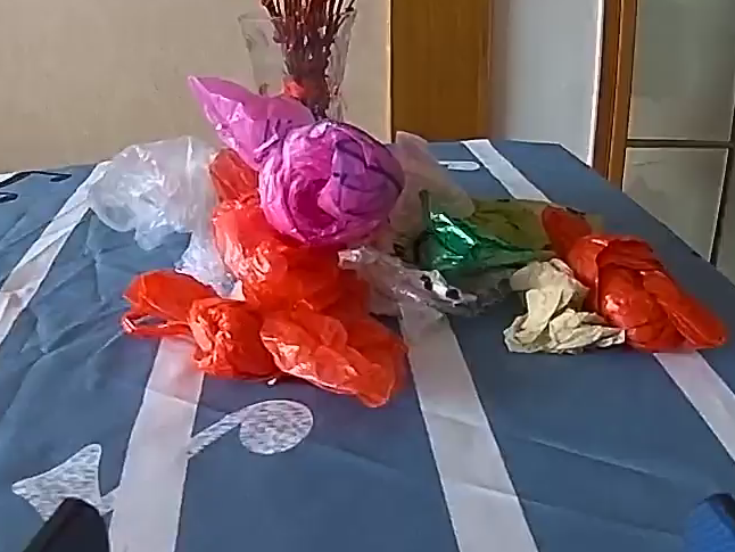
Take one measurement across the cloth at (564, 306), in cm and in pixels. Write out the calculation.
Physical size ≈ 4.6 cm
Endpoints: (564, 264), (564, 352)
Apparent size = 352 − 264 = 88 px
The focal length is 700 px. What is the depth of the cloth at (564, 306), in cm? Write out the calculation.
Distance = focal length × physical size ÷ apparent size = 700 × 4.6 ÷ 88 = 36.6 cm
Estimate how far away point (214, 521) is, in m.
0.250
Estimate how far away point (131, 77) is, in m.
1.001
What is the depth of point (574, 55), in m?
1.091
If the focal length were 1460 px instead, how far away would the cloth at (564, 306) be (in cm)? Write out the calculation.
Distance = focal length × physical size ÷ apparent size = 1460 × 4.6 ÷ 88 = 76.3 cm
